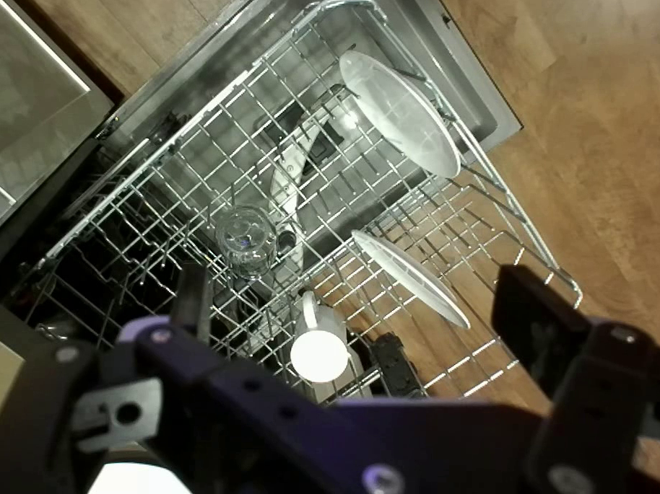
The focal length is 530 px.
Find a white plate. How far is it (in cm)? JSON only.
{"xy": [405, 269], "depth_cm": 71.4}
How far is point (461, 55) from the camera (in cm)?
105.5
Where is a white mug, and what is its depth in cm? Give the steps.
Location: (318, 347)
Endpoints: (314, 381), (329, 308)
Span in the image = √((329 - 314)² + (381 - 308)²) = 75 px
Real span ≈ 11.8 cm
Distance = focal length · real span / span in the image = 530 · 11.8 / 75 = 83.4 cm
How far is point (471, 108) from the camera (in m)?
1.11
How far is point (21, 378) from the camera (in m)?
0.10
